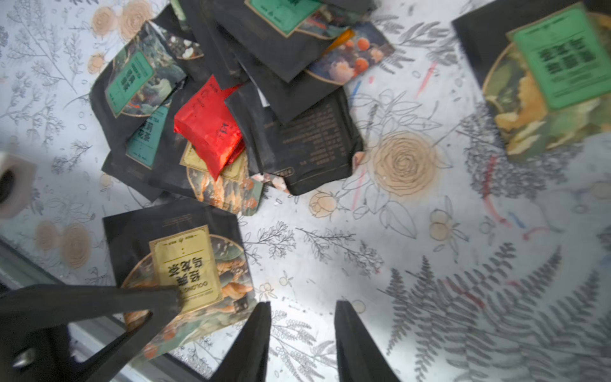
Measured from the camera, the spot at (288, 23) is 12.9 centimetres away.
From the camera's viewpoint, the farther of the spot at (88, 336) and the spot at (547, 313) is the spot at (88, 336).
The spot at (476, 47) has a depth from the camera of 12.8 centimetres.
